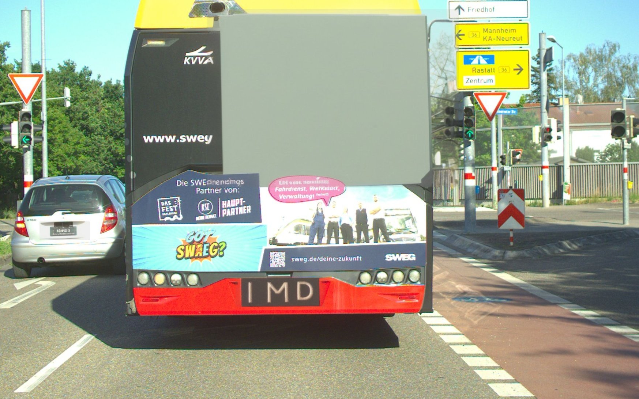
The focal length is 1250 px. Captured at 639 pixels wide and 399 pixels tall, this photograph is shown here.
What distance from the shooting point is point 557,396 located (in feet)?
28.9

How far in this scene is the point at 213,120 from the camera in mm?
10045

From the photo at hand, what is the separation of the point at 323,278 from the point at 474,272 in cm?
1009

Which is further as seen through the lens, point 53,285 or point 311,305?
point 53,285

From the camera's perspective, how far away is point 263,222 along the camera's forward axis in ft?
32.9

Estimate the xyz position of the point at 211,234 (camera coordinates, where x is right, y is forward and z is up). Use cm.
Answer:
(-86, 1005, -28)

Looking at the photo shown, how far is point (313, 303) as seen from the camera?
33.3 feet

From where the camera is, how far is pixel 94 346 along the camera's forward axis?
11290mm

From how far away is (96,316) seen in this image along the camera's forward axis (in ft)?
45.3

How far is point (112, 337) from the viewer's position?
11820 millimetres

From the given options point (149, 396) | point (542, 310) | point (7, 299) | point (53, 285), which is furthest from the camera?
point (53, 285)

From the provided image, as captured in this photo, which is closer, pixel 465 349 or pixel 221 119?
pixel 221 119

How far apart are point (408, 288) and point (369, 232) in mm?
545

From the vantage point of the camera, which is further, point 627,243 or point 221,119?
point 627,243

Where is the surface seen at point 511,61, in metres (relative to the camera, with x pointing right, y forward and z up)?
(4.68, 30.60, 3.36)

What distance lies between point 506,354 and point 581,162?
5607 cm

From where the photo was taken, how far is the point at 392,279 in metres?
10.2

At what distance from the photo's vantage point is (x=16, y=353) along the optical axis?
36.3 feet

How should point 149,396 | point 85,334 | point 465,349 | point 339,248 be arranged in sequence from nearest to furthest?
point 149,396, point 339,248, point 465,349, point 85,334

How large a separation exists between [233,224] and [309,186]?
30.8 inches

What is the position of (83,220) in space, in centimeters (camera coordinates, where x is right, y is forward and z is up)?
(-353, 1877, -32)

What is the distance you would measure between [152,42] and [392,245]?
99.0 inches

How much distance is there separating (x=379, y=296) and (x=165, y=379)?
1.84 metres
